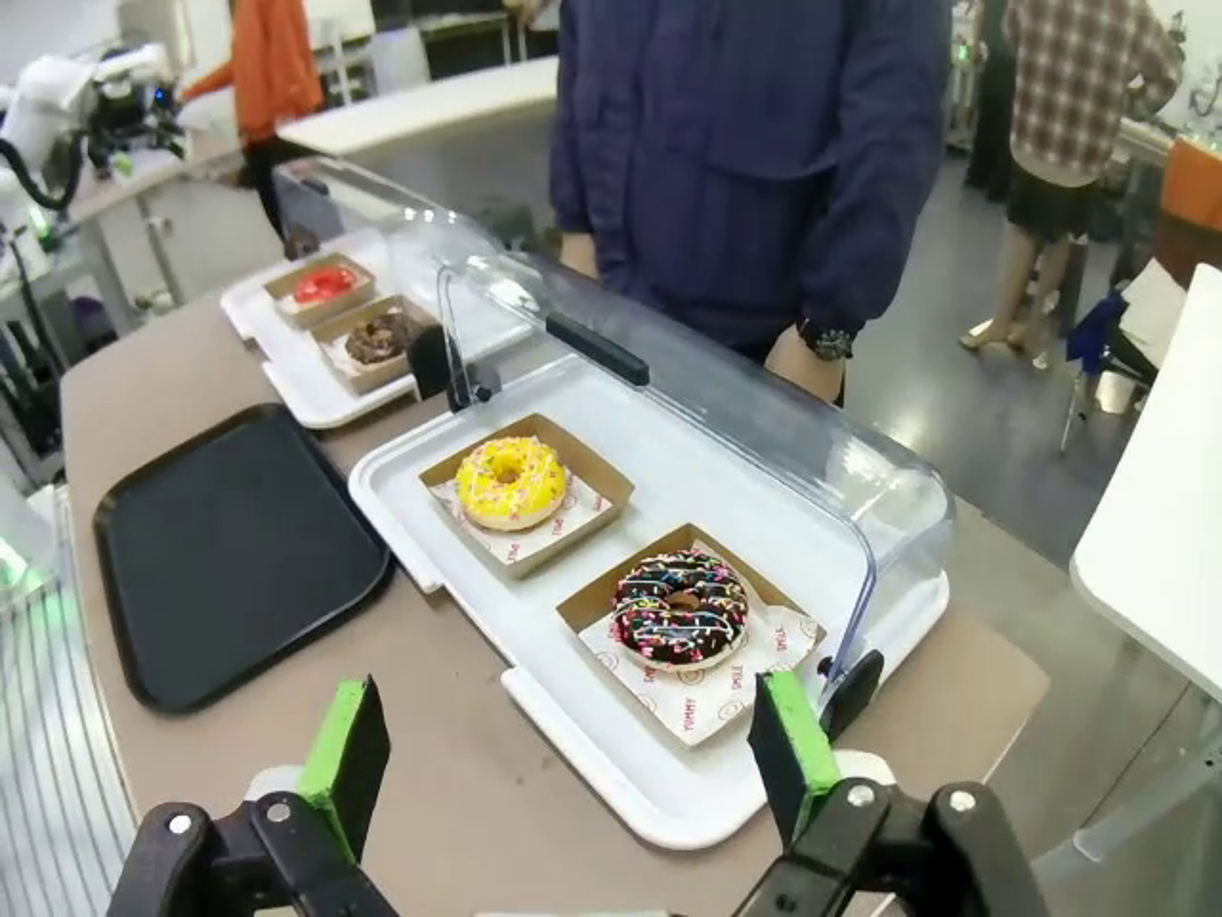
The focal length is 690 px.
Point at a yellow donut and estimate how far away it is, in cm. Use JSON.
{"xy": [510, 482], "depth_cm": 57.7}
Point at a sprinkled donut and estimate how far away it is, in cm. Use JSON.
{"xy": [680, 606], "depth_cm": 45.8}
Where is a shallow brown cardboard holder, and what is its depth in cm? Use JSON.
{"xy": [579, 457], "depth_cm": 60.1}
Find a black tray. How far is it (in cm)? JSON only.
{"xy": [235, 545], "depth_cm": 57.1}
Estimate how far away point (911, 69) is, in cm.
51.9
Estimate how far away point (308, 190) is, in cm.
78.6
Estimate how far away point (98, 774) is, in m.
0.522
